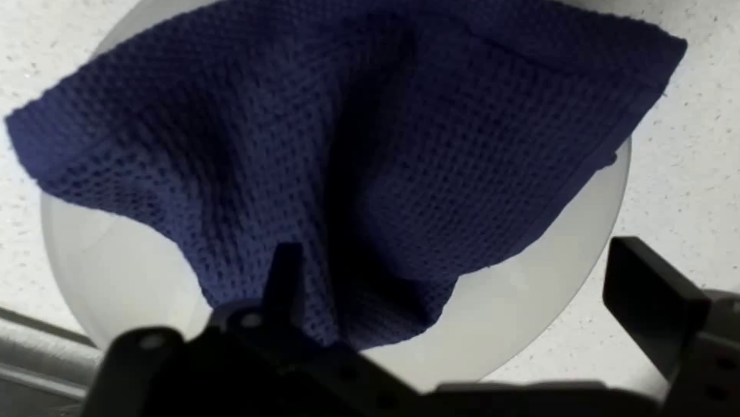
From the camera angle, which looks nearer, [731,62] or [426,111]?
[426,111]

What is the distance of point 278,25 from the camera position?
0.564 feet

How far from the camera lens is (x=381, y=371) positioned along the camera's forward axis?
94mm

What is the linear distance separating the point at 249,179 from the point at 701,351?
13.0cm

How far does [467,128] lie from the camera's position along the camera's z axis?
0.18m

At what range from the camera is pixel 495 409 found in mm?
94

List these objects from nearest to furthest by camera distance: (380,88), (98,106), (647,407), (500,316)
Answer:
(647,407) < (98,106) < (380,88) < (500,316)

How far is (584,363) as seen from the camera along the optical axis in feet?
1.30

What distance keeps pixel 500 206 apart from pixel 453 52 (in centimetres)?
5.5

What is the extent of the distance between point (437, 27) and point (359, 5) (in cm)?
2.6

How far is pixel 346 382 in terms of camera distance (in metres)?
0.09

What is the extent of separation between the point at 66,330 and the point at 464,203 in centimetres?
21.6

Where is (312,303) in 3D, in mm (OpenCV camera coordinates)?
(-19, 30, 181)

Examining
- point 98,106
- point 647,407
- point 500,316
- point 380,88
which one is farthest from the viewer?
point 500,316

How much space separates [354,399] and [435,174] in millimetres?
113

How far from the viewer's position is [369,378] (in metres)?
0.09

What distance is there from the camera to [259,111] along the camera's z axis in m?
0.17

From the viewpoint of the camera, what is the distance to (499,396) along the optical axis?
0.319ft

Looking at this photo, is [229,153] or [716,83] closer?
[229,153]

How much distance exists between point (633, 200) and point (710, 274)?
0.322 feet

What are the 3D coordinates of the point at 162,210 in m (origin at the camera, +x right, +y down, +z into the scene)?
(-0.067, 0.000, 0.179)

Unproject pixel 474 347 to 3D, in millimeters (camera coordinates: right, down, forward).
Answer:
(51, 68, 280)

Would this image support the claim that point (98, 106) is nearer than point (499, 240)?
Yes
